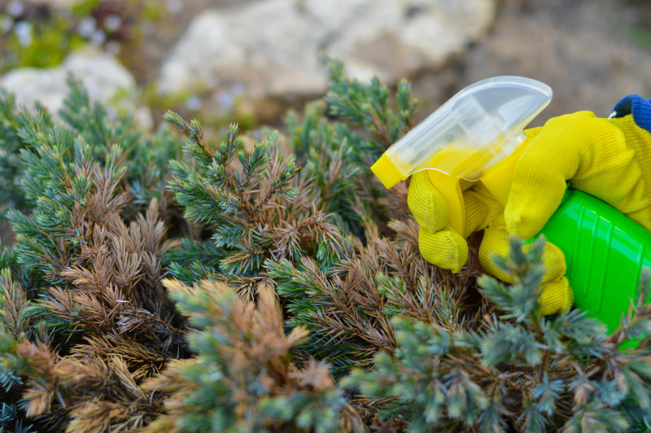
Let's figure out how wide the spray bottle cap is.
39mm
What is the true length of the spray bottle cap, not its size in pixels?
97mm
